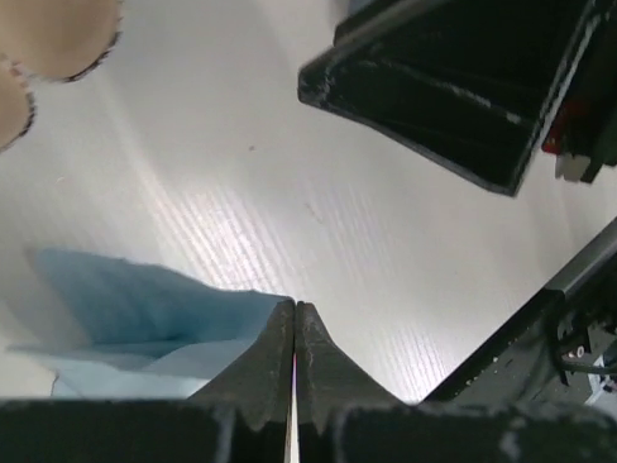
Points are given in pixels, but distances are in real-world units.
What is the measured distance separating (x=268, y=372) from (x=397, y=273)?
240 millimetres

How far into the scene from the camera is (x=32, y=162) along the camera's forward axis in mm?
204

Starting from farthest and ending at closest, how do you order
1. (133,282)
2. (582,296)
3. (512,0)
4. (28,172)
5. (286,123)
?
1. (582,296)
2. (286,123)
3. (133,282)
4. (28,172)
5. (512,0)

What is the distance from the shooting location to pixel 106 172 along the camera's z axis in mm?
221

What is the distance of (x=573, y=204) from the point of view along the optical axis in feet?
1.40

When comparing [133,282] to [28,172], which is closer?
[28,172]

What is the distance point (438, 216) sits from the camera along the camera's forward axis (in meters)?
0.34

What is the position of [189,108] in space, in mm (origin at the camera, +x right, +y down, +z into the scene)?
(-58, -59, 239)

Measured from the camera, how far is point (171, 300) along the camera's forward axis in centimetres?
23.8

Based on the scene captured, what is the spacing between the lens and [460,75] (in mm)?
144

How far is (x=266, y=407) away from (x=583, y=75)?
0.415ft

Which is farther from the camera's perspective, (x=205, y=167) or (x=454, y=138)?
(x=205, y=167)

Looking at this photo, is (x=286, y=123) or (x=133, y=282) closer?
(x=133, y=282)

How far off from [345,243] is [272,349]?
197mm

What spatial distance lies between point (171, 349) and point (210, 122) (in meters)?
0.11

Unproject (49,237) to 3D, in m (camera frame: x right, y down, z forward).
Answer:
(-0.111, 0.002, 0.210)

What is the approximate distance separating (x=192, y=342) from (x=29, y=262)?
0.264ft

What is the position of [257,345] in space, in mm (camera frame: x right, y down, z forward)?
(-11, 25, 106)

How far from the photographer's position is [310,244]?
0.926 feet

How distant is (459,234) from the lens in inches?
13.80

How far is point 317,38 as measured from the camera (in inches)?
10.85

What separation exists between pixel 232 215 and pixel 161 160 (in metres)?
0.04

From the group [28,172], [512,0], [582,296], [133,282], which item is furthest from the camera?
[582,296]
